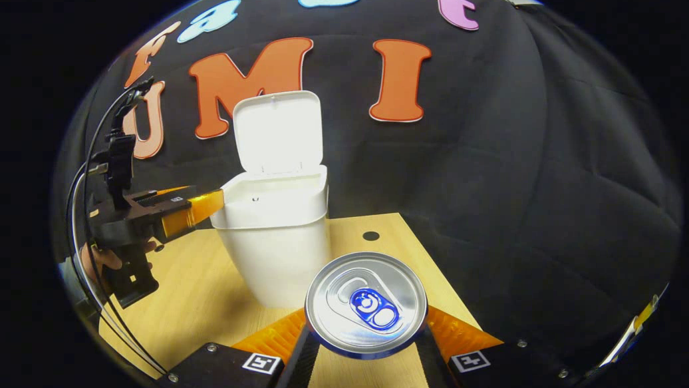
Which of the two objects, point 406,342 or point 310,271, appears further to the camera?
point 310,271

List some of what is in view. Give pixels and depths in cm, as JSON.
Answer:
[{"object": "table", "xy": [202, 296], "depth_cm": 39.9}]

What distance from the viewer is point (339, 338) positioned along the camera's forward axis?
3.30 inches

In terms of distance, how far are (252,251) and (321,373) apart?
10.81 inches

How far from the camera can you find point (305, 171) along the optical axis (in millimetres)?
459

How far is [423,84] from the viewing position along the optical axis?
486mm

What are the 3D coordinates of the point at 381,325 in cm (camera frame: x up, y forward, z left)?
(-7.4, 8.6, -1.7)

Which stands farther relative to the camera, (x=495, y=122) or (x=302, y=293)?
(x=495, y=122)

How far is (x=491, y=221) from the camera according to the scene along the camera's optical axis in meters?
0.541

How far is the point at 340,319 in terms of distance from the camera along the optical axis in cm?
9.1

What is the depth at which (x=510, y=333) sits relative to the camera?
0.432 m

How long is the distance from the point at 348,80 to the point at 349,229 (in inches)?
20.25

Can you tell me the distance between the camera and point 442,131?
0.578m

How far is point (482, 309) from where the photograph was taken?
0.572 metres

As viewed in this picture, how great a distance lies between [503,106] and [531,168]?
20.7 centimetres

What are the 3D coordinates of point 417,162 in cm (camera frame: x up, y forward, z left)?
(12.0, 64.7, -23.2)

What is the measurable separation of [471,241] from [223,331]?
77.9 cm

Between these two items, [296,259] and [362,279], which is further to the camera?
[296,259]
